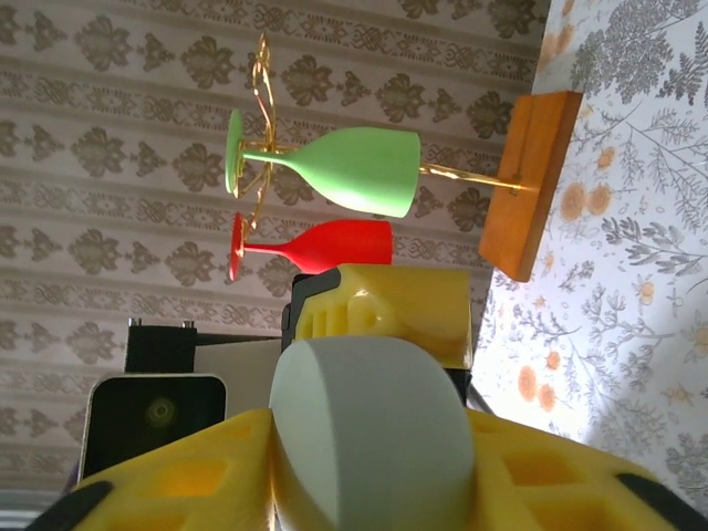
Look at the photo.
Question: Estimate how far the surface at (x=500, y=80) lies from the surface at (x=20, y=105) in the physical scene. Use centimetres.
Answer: I'd say 66.6 cm.

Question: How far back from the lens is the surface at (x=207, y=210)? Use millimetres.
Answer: Around 626 mm.

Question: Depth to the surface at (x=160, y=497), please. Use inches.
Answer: Somewhere near 2.5 in.

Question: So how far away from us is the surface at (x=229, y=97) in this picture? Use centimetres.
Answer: Roughly 59.7 cm from the viewpoint.

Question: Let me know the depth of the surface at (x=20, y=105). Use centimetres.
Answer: I'd say 57.3 cm.

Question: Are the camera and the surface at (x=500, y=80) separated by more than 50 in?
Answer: No

